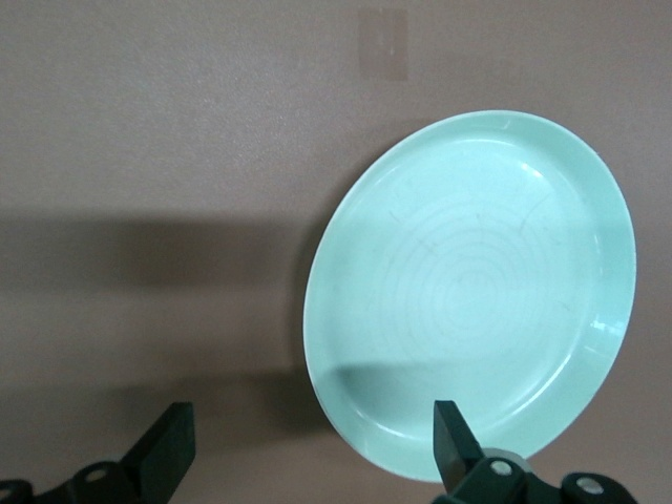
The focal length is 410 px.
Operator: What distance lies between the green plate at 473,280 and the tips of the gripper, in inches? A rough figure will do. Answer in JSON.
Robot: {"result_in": 4}
